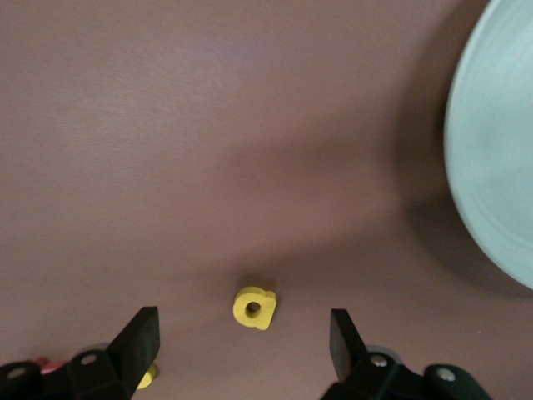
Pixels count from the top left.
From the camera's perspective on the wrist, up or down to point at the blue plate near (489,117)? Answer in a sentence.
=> For pointing at the blue plate, the required shift in the wrist image is up.
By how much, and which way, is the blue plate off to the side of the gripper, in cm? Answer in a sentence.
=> Relative to the jaws, the side-to-side position of the blue plate is 13.0cm to the right.
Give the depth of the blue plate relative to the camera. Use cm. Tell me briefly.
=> The camera is separated from the blue plate by 17.1cm.
